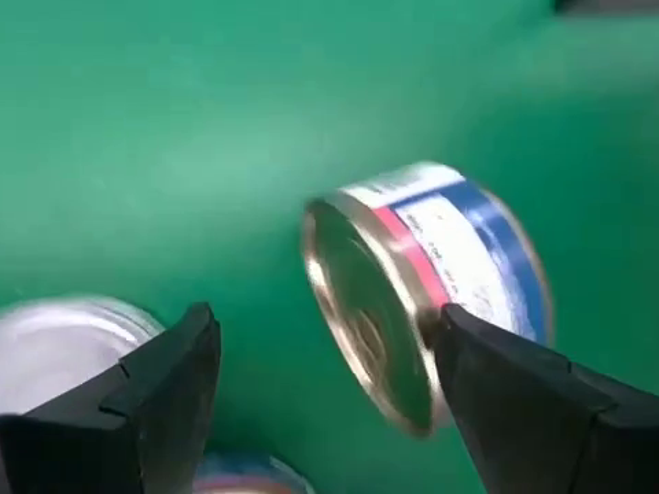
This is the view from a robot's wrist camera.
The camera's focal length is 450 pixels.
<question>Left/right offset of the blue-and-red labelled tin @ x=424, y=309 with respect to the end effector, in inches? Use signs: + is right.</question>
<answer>0.9</answer>
